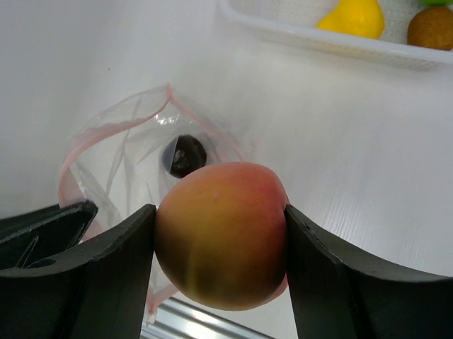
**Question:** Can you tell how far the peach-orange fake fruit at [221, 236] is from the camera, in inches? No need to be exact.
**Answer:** 5

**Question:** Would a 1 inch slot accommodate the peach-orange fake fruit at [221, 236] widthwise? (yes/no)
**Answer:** No

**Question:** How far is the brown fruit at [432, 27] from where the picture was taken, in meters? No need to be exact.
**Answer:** 0.36

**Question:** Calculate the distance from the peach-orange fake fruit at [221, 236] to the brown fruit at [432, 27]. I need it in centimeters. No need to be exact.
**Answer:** 42

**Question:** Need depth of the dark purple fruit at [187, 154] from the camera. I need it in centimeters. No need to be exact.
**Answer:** 41

